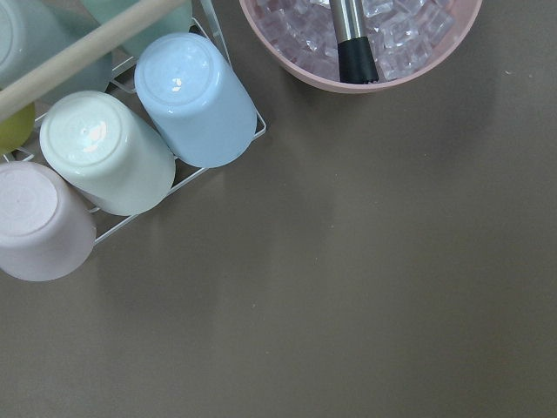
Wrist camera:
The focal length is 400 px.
What is the distance between the camera and pixel (x=189, y=293)?
40.0 centimetres.
If you stretched a string from the ice bowl at (x=400, y=37) straight to pixel (x=536, y=249), how long would it be?
25.0 centimetres.
I'd like the distance from the camera to the ice bowl at (x=400, y=37).
37.4 centimetres.
How far back from the lens is pixel (x=490, y=368)?
40.5 centimetres.
Camera-to-pixel (x=57, y=338) range?
39.7 centimetres.
Using depth, how far is pixel (x=319, y=131) from pixel (x=189, y=293)?
20.6 centimetres.
I'd like the distance from the camera to pixel (x=536, y=249).
40.7 centimetres.
